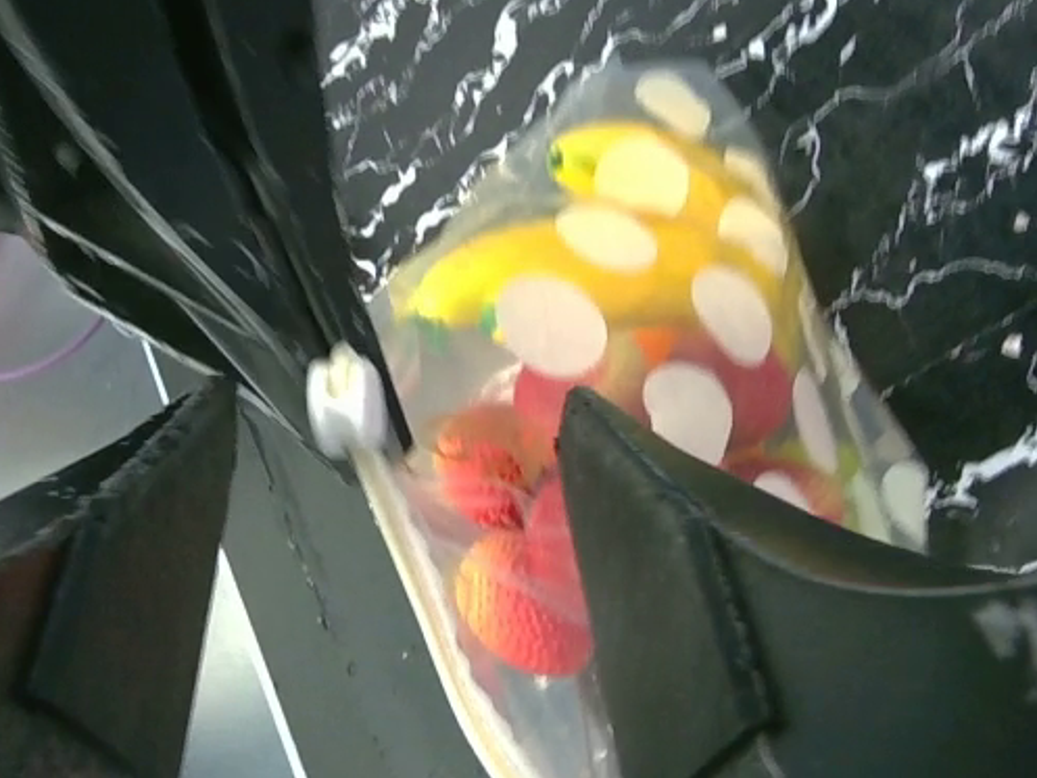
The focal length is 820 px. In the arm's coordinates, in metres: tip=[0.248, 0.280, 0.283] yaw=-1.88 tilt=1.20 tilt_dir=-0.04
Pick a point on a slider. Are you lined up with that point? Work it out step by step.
Slider: pixel (345, 399)
Spot straight below the gripper: (388, 396)
Gap right in the image ≈ -0.004 m
Gap up in the image ≈ -0.001 m
Image right, in the arm's axes = (cos(yaw), sin(yaw)) = (cos(-1.88), sin(-1.88)) = (-0.304, -0.953)
Image up, in the arm's axes = (-sin(yaw), cos(yaw)) = (0.953, -0.304)
Move = gap right × image right + gap up × image up = -0.004 × (-0.304, -0.953) + (-0.001) × (0.953, -0.304) = (0.000, 0.004) m
New position = tip + move = (0.248, 0.280) + (0.000, 0.004) = (0.248, 0.284) m
Length of the move = √(0.000² + 0.004²) = 0.004 m
Lined up (within 0.02 m)? 0.004 < 0.02, so yes
